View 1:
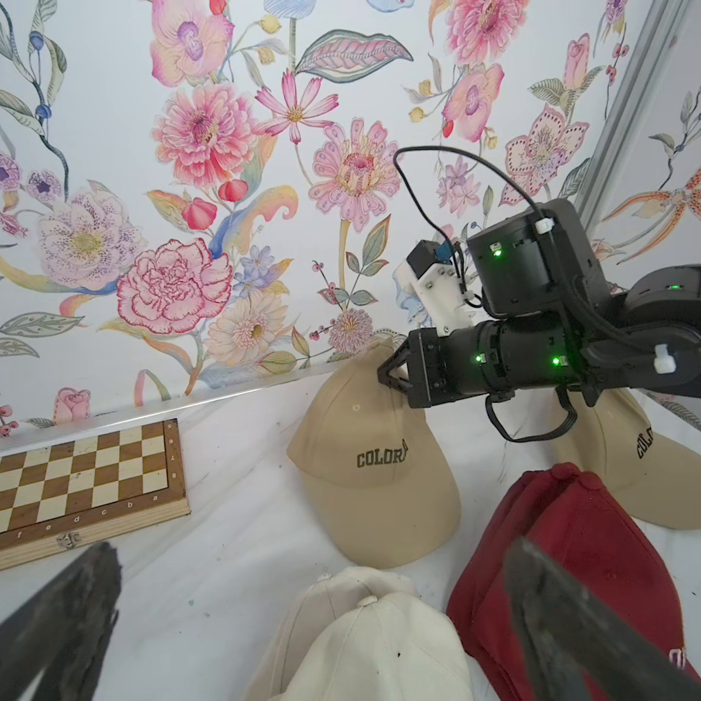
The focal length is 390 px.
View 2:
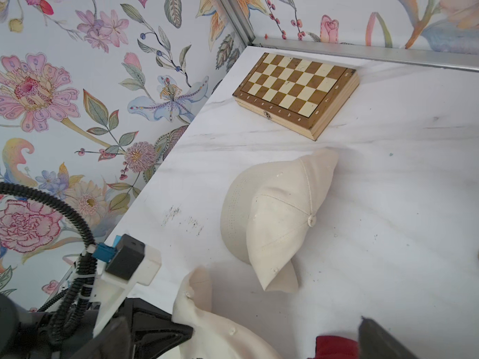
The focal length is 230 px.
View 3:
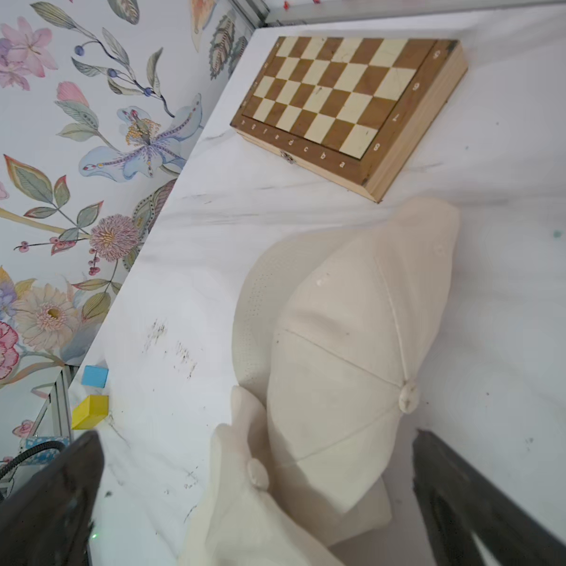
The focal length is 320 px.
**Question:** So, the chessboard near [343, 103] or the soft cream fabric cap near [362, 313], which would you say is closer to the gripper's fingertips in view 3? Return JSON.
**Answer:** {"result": "soft cream fabric cap"}

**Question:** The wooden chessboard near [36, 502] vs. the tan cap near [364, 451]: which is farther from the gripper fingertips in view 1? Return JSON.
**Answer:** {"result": "wooden chessboard"}

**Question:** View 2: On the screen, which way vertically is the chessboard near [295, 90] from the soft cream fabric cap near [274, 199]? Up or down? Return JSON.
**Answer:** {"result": "up"}

